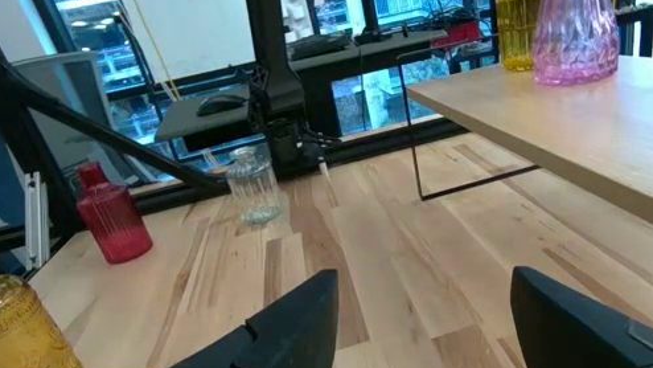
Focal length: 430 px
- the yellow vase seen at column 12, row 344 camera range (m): 0.31
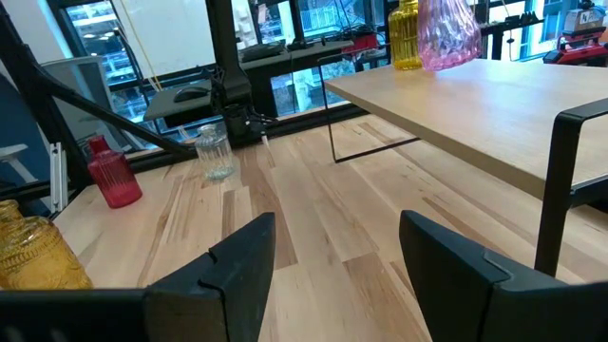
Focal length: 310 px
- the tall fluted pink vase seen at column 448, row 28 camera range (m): 0.34
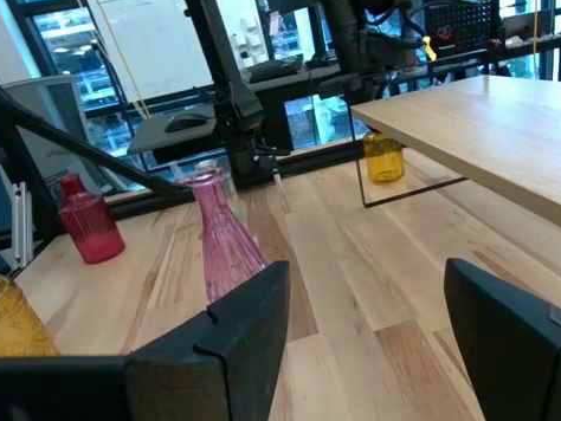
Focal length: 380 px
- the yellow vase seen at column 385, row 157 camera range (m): 0.62
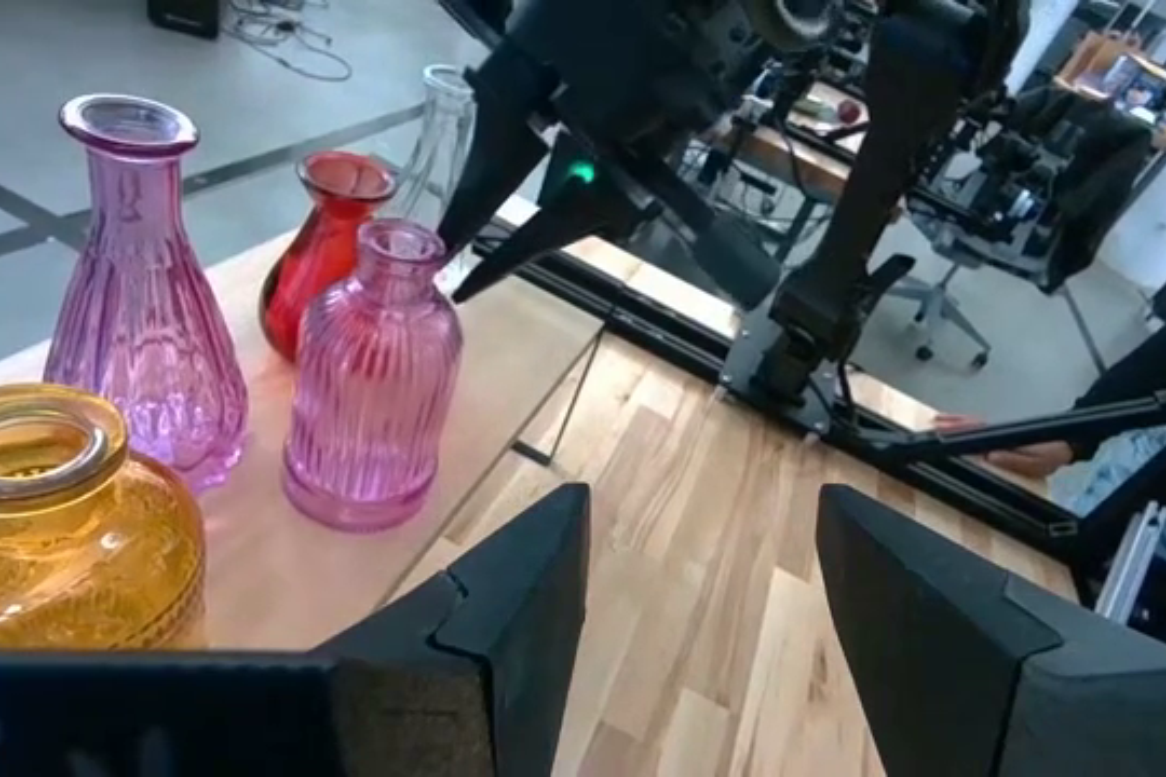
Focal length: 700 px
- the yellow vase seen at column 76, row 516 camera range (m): 0.15
